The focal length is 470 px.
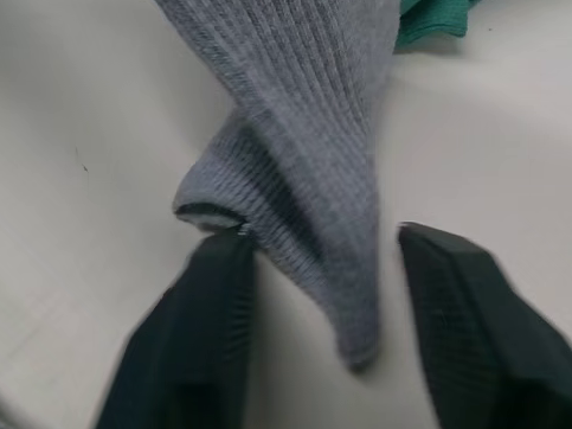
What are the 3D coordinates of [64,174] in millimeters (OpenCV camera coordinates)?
(-56, -10, 116)

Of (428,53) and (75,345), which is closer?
(75,345)

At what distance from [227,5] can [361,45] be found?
34mm

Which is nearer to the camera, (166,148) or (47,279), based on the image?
(47,279)

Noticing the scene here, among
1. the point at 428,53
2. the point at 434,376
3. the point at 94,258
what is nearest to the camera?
the point at 434,376

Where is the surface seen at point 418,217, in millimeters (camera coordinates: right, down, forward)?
(31, 1, 109)

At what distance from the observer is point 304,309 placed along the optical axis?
9.4cm

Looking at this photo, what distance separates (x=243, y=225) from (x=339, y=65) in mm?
37

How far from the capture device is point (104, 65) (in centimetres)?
14.0

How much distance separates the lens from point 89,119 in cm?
12.7

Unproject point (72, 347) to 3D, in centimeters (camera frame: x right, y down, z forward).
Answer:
(-4.2, 2.6, 9.2)

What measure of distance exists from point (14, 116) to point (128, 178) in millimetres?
42

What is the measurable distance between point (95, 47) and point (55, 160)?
0.154ft

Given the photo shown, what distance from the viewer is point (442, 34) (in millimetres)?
159

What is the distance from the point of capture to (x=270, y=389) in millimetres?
88

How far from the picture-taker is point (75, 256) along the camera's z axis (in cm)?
10.3

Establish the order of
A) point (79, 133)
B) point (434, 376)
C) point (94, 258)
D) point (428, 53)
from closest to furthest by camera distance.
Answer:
1. point (434, 376)
2. point (94, 258)
3. point (79, 133)
4. point (428, 53)

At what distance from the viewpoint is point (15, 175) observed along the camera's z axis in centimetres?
11.5

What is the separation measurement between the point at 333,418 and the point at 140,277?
4.9cm

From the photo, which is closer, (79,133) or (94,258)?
(94,258)

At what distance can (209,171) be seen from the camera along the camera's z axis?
0.099 meters

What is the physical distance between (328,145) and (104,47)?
9.5 centimetres

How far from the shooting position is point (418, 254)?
8.6 centimetres
